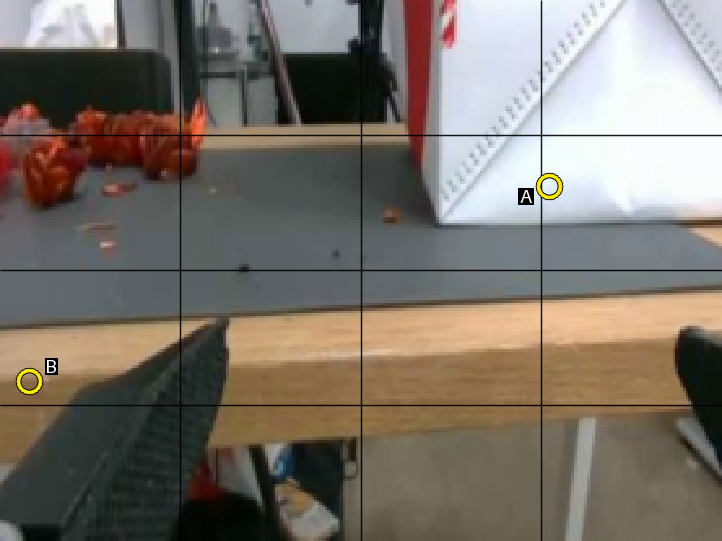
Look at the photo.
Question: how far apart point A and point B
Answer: 22 centimetres

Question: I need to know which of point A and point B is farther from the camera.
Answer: point A

